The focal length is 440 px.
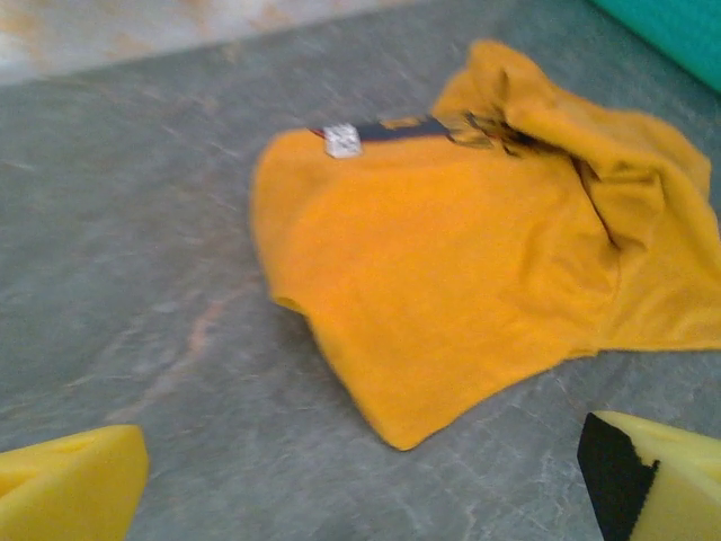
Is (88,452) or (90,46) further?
(90,46)

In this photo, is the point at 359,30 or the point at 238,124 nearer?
the point at 238,124

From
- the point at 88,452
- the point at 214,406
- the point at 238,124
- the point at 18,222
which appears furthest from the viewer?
the point at 238,124

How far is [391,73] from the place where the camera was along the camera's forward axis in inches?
15.11

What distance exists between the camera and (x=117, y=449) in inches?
3.28

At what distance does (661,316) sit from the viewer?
0.822 feet

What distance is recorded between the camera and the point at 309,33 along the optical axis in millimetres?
412

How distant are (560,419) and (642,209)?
11.8cm

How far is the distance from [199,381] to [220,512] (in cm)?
6.4

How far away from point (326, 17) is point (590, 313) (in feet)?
1.213

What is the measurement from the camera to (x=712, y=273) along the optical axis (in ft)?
0.810

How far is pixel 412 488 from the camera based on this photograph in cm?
20.9

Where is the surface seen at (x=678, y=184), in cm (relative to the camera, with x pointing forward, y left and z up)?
(22.5, -16.6, 4.5)

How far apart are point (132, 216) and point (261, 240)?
0.107 metres

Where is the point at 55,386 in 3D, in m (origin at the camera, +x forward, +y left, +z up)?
(0.227, 0.155, -0.059)

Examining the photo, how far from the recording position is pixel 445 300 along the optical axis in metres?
0.220

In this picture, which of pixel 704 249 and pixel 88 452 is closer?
pixel 88 452

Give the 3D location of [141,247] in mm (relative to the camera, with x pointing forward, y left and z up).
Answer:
(275, 133, 15)

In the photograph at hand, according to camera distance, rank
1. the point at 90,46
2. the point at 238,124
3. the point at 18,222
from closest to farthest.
the point at 18,222 < the point at 238,124 < the point at 90,46

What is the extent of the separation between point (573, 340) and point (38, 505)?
239 millimetres

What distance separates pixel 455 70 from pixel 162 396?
348 mm

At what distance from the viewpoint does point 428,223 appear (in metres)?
0.214

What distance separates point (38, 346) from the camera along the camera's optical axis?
0.238 meters
